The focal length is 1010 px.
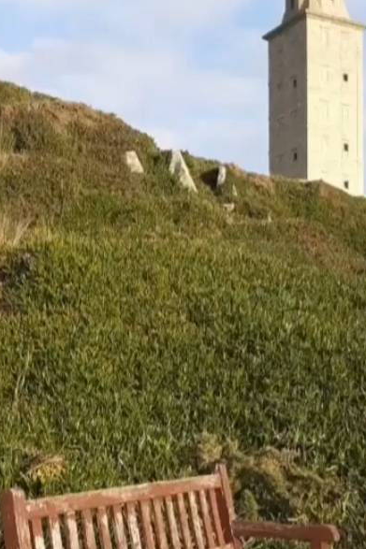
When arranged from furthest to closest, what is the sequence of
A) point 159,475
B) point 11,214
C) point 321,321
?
point 11,214 > point 321,321 > point 159,475

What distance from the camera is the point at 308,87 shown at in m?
55.5

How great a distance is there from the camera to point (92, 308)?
9241 millimetres

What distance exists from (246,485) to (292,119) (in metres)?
51.7

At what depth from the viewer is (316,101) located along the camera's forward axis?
5559 cm

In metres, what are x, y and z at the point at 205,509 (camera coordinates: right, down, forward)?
(0.11, 1.15, 4.91)

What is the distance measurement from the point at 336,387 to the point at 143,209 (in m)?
8.85

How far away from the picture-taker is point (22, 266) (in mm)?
10196

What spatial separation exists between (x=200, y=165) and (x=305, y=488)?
1946cm

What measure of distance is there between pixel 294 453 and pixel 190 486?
75.8 inches

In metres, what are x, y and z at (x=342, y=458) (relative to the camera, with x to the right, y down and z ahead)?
(1.04, 1.21, 6.54)

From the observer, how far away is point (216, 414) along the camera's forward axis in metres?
7.24

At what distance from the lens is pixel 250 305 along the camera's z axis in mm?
9520

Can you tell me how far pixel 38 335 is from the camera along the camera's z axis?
857 centimetres

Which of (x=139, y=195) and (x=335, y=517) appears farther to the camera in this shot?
(x=139, y=195)

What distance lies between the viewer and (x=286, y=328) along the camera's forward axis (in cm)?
885

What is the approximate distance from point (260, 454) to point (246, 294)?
348 centimetres

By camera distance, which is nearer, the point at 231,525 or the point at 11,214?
the point at 231,525

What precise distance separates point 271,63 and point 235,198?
1518 inches

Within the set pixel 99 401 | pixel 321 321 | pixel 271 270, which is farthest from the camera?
pixel 271 270

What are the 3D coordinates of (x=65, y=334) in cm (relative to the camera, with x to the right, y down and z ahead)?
(-100, 51, 859)

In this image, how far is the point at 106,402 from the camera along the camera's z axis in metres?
7.35

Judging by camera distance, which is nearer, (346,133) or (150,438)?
(150,438)
